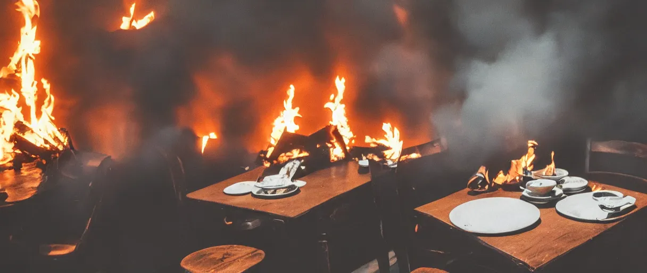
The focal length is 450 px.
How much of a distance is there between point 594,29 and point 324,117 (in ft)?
9.76

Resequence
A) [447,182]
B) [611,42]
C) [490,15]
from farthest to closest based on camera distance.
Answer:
[490,15]
[611,42]
[447,182]

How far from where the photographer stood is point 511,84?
4.40 m

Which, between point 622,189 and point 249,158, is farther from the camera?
point 249,158

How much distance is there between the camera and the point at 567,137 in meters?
4.23

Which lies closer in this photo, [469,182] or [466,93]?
[469,182]

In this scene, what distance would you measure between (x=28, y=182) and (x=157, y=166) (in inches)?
41.8

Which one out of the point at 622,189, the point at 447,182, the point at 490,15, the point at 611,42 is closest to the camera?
the point at 622,189

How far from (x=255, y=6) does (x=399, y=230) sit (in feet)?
10.9

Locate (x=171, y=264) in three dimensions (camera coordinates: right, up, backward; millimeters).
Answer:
(-1429, -1195, -4195)

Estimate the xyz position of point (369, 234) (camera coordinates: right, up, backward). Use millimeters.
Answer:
(437, -927, -4250)

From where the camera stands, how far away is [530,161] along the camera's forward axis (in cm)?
288

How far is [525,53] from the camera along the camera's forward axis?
4285 mm

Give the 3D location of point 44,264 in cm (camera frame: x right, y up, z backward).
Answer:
(-210, -96, -338)

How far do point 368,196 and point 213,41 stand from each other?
2.49 metres

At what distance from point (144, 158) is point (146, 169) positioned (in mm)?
113

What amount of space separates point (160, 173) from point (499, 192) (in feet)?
9.68

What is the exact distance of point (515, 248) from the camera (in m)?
1.92

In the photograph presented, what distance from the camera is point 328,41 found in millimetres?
5465

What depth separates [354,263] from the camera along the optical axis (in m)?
4.12

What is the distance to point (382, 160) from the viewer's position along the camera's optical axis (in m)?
4.06

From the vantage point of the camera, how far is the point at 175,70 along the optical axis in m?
4.59

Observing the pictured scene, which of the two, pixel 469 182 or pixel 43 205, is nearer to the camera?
pixel 469 182
